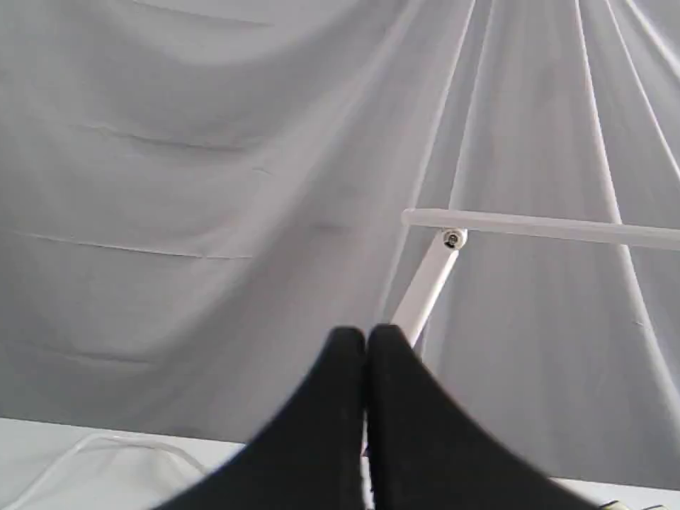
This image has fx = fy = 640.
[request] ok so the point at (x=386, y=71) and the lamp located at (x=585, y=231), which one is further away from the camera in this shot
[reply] the point at (x=386, y=71)
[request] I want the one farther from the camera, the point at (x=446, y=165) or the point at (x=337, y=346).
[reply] the point at (x=446, y=165)
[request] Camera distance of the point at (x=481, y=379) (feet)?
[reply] 5.0ft
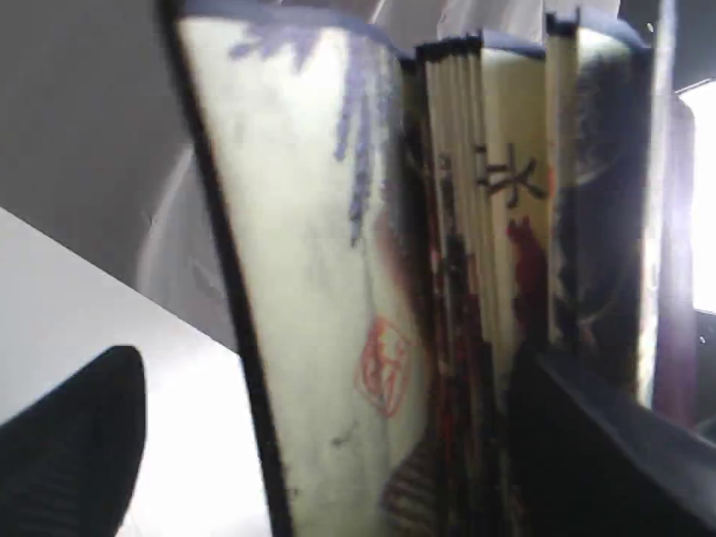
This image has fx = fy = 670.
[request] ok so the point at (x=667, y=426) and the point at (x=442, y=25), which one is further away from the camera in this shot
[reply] the point at (x=442, y=25)
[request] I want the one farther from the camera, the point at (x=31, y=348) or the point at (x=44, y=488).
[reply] the point at (x=31, y=348)
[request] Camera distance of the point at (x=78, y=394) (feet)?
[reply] 0.3ft
